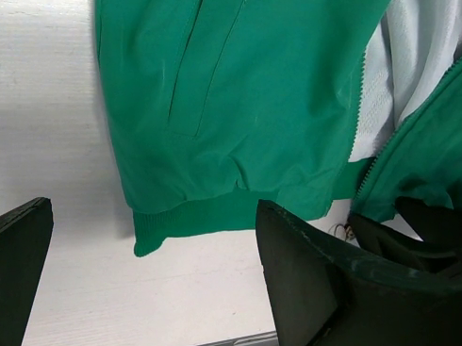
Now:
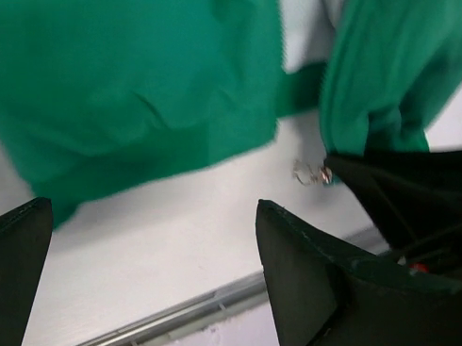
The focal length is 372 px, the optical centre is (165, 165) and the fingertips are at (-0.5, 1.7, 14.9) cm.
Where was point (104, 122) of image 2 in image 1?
[204, 175]
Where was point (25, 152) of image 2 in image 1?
[141, 186]
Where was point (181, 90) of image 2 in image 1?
[267, 161]
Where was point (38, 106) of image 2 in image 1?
[160, 152]
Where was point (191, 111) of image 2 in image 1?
[269, 180]
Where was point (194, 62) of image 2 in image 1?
[283, 142]
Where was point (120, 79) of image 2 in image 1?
[224, 144]
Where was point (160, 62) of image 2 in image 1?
[258, 137]
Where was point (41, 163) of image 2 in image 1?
[149, 197]
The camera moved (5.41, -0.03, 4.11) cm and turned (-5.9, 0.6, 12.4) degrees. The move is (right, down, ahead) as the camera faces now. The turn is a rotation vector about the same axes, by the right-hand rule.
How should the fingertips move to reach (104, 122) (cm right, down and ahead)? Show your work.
In image 1: (204, 175)
Lens distortion: small
Without the rotation = (204, 175) rotated by (5.9, -0.6, -12.4) degrees = (197, 129)
Parallax in x = 197 - 104 = 93 px
Pixels from centre = 197 - 165 = 32 px
Depth = (focal length · move right - pixels from centre · move ahead) / parallax = (372 · 5.41 - 32 · 4.11) / 93 = (2012.52 - 131.52) / 93 = 1881 / 93 = 20.2 cm
Right of the camera = (x - centre x) · depth / focal length = (104 - 165) · 20.2 / 372 = -3.3 cm
Down from the camera = (y - centre y) · depth / focal length = (122 - 165) · 20.2 / 372 = -2.3 cm
From the fingertips = (right, down, depth) - fingertips = (-3.3, -2.3, 20.2) - (-0.5, 1.7, 14.9) = (-2.8, -4.0, 5.3) cm
Would closing now pinch that exact spot? no
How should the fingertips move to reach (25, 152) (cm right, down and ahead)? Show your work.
In image 1: (141, 186)
Lens distortion: small
Without the rotation = (141, 186) rotated by (5.9, -0.6, -12.4) degrees = (138, 153)
Parallax in x = 138 - 25 = 113 px
Pixels from centre = 138 - 165 = -27 px
Depth = (focal length · move right - pixels from centre · move ahead) / parallax = (372 · 5.41 - (-27) · 4.11) / 113 = (2012.52 - (-110.97)) / 113 = 2123.49 / 113 = 18.8 cm
Right of the camera = (x - centre x) · depth / focal length = (25 - 165) · 18.8 / 372 = -7.1 cm
Down from the camera = (y - centre y) · depth / focal length = (152 - 165) · 18.8 / 372 = -0.7 cm
From the fingertips = (right, down, depth) - fingertips = (-7.1, -0.7, 18.8) - (-0.5, 1.7, 14.9) = (-6.6, -2.4, 3.9) cm
Would closing now pinch that exact spot? no
